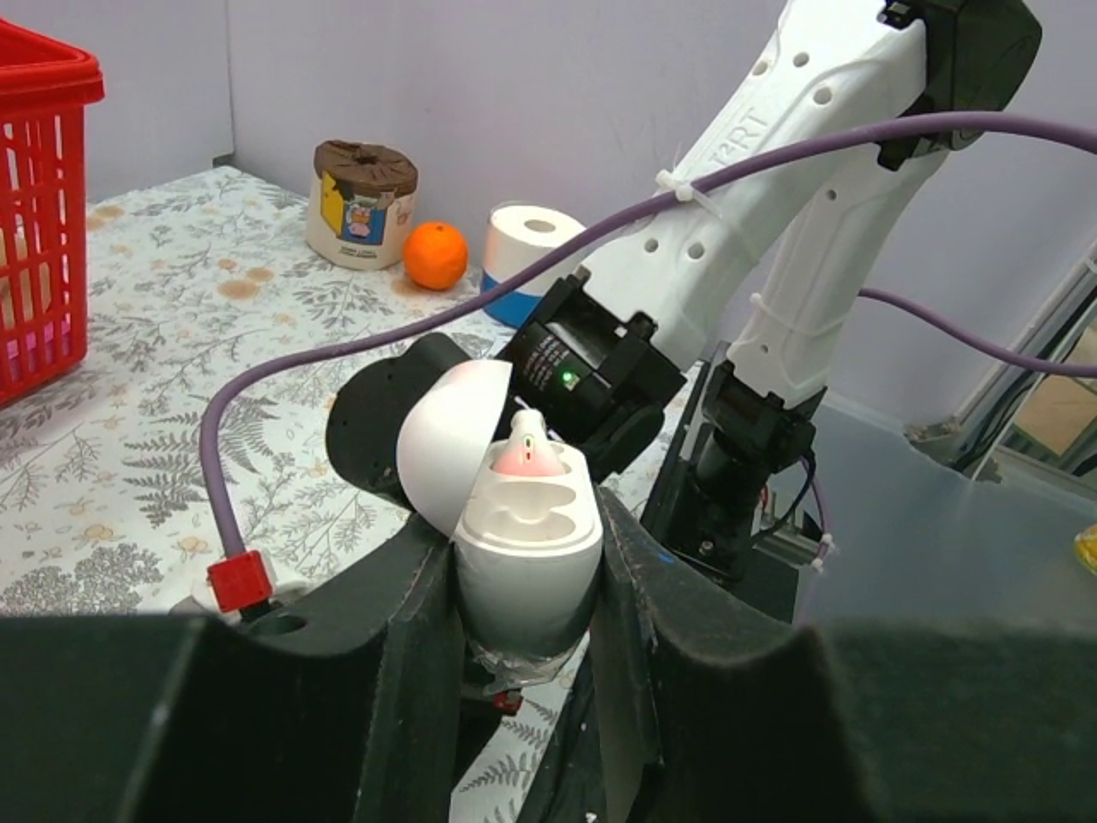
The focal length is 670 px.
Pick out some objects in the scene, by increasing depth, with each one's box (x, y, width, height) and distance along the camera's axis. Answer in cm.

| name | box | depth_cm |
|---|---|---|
| red plastic basket | [0, 19, 103, 386] | 40.2 |
| white tape roll | [482, 204, 102, 123] | 71.5 |
| orange fruit | [403, 221, 65, 70] | 75.4 |

